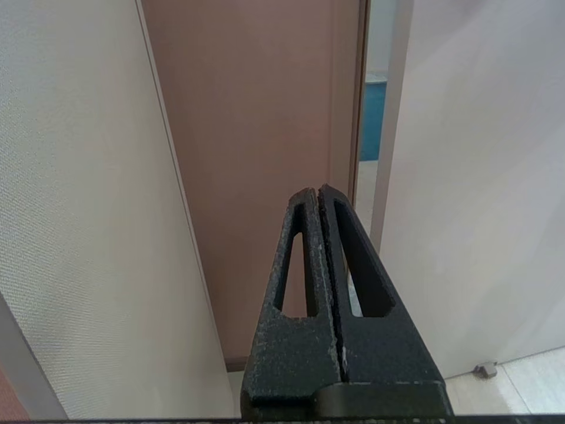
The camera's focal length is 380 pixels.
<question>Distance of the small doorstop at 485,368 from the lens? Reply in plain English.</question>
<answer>It's about 0.905 metres away.</answer>
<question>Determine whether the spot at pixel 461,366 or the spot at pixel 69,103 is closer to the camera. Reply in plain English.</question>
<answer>The spot at pixel 69,103 sits closer.</answer>
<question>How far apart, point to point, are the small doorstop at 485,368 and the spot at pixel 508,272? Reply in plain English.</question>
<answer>Estimated: 0.294 metres.</answer>
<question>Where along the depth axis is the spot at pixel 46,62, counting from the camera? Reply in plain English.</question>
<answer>The depth is 0.234 metres.</answer>
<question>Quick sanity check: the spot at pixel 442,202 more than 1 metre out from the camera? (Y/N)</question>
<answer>N</answer>
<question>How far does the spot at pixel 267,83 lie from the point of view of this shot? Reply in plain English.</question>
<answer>The camera is 0.632 metres from the spot at pixel 267,83.</answer>
